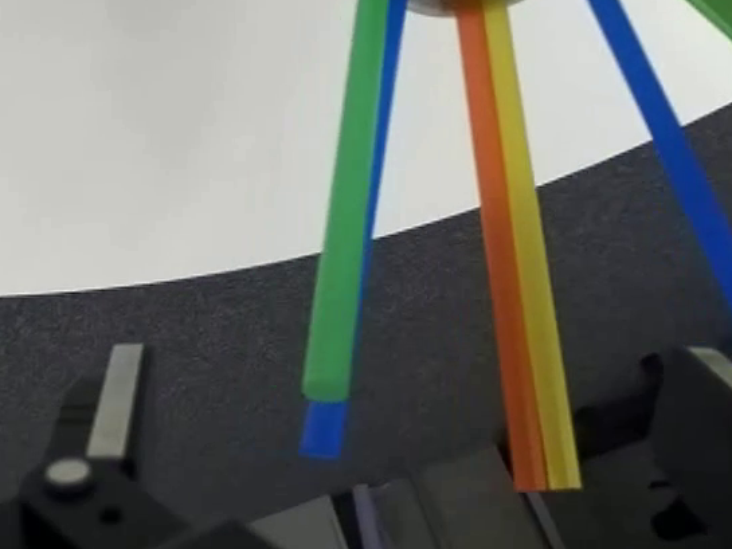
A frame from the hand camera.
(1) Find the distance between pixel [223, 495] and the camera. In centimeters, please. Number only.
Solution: 288.1
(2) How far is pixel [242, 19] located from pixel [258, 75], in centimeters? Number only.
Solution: 3.5
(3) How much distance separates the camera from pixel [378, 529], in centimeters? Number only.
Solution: 317.6
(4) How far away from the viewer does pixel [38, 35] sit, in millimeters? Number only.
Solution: 357
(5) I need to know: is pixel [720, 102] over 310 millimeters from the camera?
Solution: Yep.
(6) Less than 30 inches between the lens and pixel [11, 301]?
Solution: Nope.
